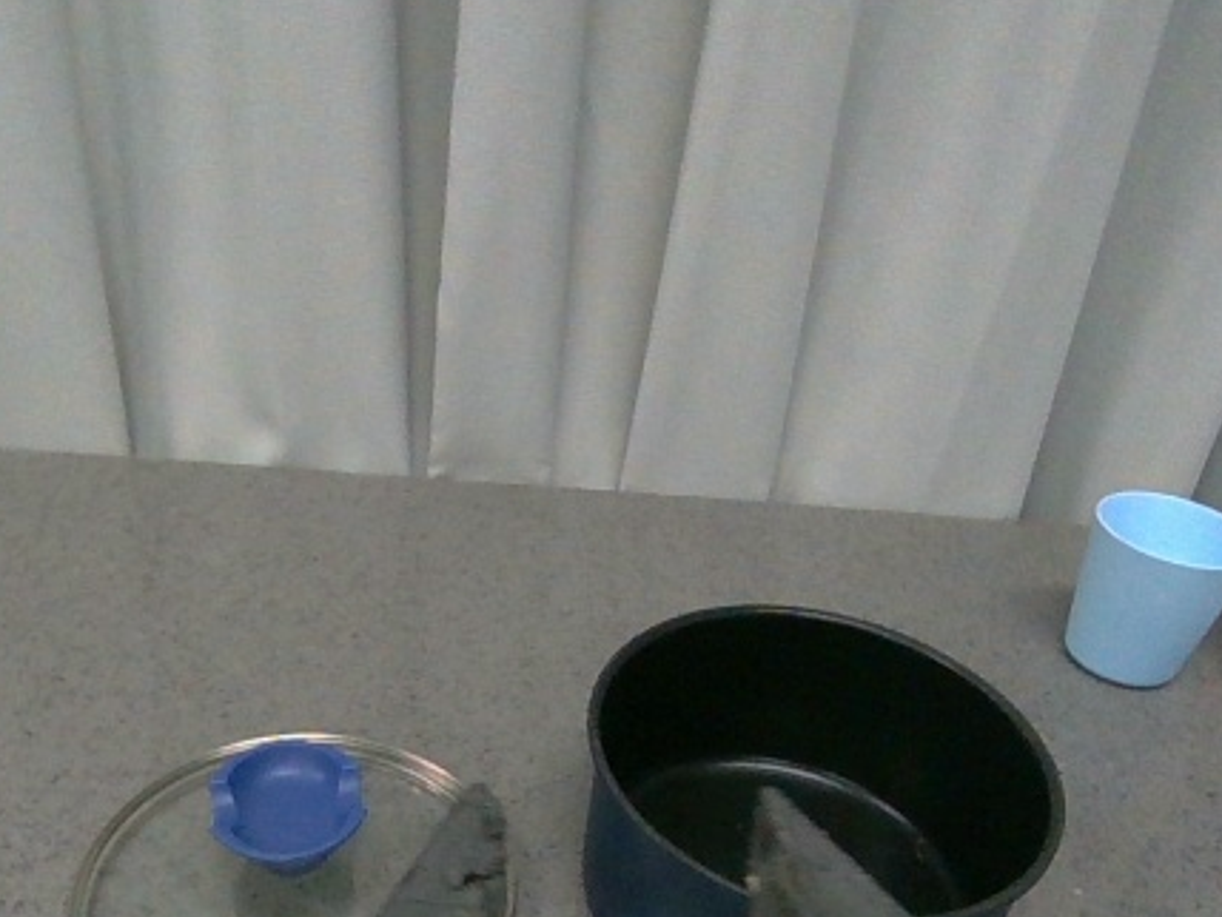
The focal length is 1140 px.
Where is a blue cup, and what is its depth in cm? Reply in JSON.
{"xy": [1155, 605], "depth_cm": 56.0}
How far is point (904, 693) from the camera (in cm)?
46.3
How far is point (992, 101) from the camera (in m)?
0.599
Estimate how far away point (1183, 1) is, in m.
0.602
